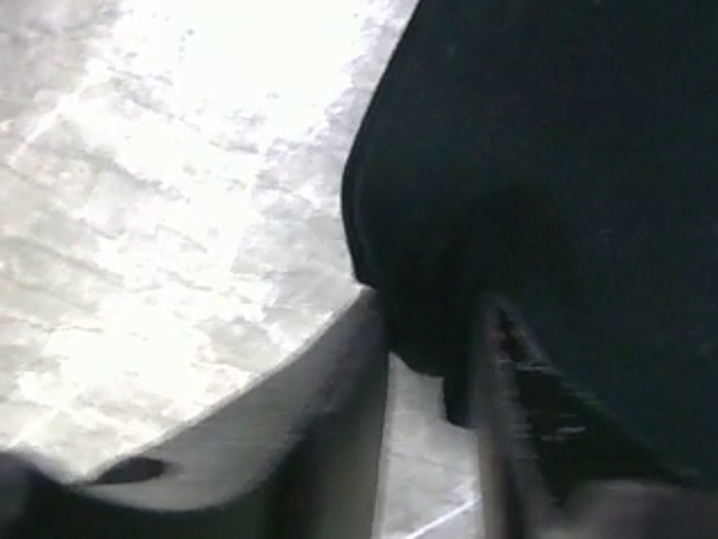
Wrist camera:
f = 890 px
Which one is deeper in the image, point (542,272) or point (499,343)? Reply in plain English. -> Farther: point (542,272)
What distance is there between point (118,143) and point (35,30) in m? Reply in plain English. -> 0.021 m or so.
If I'm looking through this camera, how far away is point (16,229) in m? Reply in plain English. -> 0.158 m.
